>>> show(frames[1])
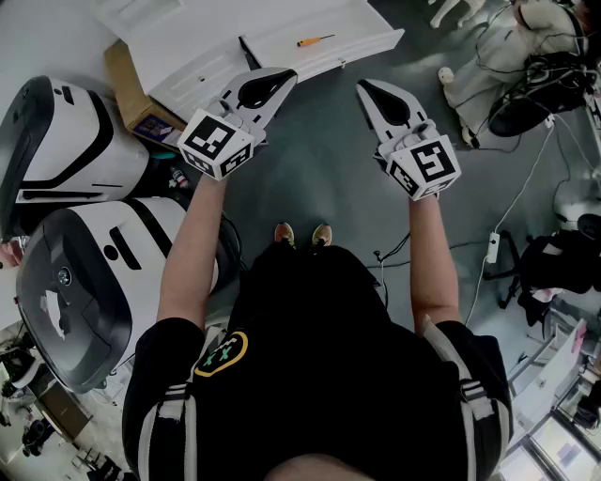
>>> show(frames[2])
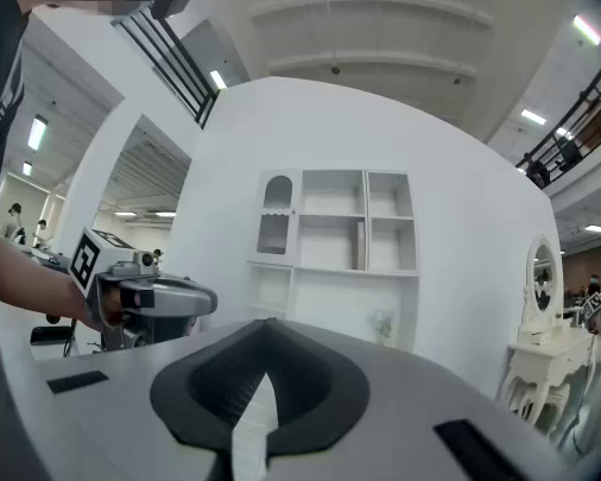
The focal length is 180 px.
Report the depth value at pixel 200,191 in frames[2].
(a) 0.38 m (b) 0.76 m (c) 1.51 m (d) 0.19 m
(c) 1.51 m
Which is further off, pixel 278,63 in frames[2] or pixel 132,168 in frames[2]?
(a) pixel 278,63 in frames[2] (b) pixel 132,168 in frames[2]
(a) pixel 278,63 in frames[2]
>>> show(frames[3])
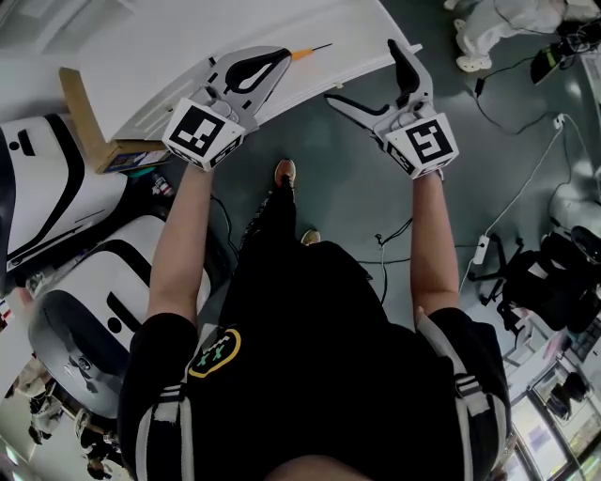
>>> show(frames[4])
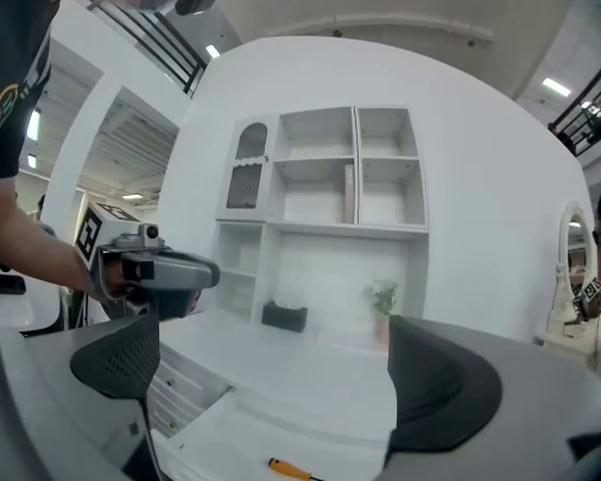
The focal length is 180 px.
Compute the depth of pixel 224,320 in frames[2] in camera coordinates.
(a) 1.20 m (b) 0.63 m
(a) 1.20 m
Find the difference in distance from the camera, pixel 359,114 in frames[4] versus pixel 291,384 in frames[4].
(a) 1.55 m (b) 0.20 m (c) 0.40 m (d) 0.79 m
(c) 0.40 m
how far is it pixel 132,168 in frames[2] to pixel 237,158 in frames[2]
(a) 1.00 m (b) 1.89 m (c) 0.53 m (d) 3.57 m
(b) 1.89 m
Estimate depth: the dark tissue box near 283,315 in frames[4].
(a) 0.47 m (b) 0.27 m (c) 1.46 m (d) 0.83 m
(d) 0.83 m
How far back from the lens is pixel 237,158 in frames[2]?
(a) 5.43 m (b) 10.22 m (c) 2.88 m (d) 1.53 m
(d) 1.53 m
